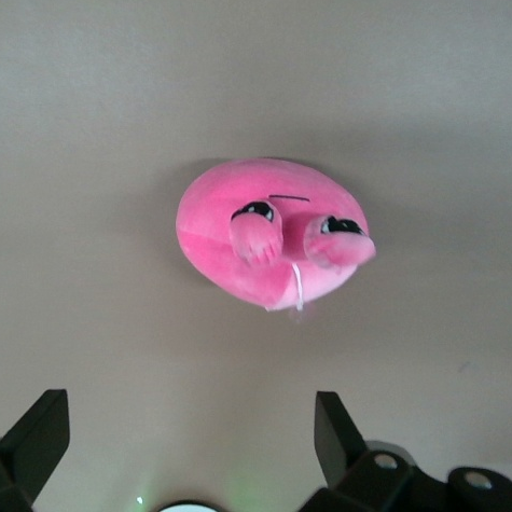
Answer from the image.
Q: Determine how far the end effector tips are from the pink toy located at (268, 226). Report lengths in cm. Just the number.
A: 17.0
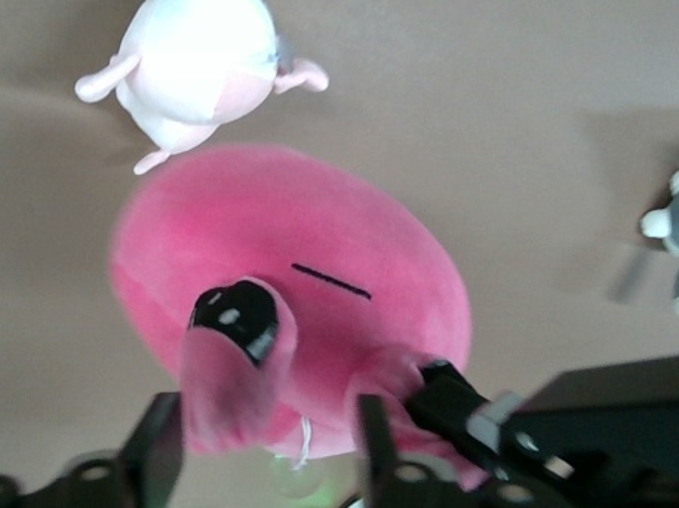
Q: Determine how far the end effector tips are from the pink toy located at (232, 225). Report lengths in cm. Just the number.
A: 10.4
